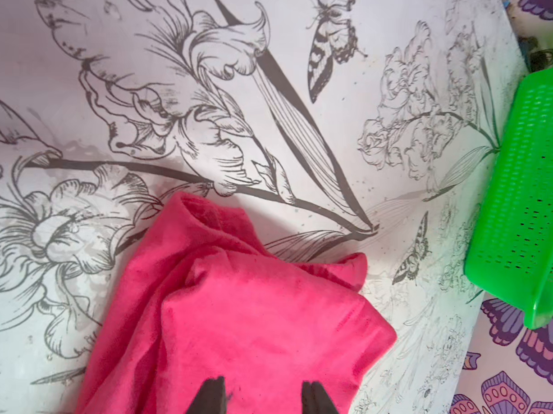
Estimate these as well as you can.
Depth of the crimson cloth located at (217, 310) from the viewer?
=> ~15.0 cm.
Must the end effector translate rightward to align with the crimson cloth? Write 1 for yes and 0 for no.
=> 0
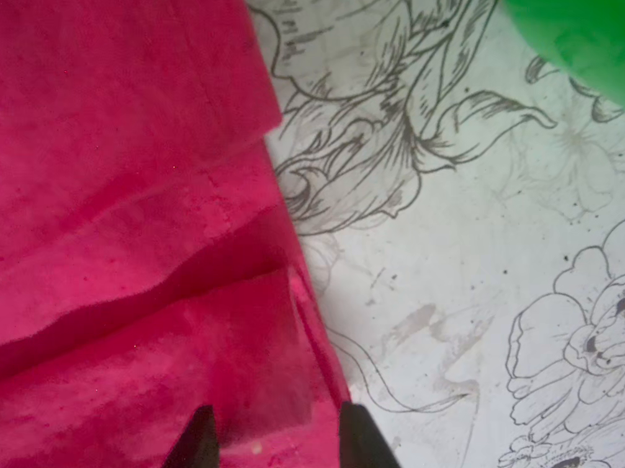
Depth of the crimson cloth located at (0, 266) from the viewer?
=> ~9.7 cm.
Must the end effector translate rightward to align with the crimson cloth? Write 1 for yes and 0 for no.
=> 0
